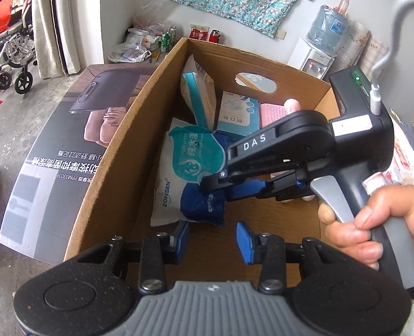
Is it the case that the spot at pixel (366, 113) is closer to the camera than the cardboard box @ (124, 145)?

Yep.

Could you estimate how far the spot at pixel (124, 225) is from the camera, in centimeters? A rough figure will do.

18 centimeters.

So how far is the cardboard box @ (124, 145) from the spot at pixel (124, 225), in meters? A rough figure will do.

0.08 meters.

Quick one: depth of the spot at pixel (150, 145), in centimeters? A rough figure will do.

23 centimeters.

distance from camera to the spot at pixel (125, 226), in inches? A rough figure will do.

7 inches.

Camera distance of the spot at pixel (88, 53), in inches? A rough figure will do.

43 inches.

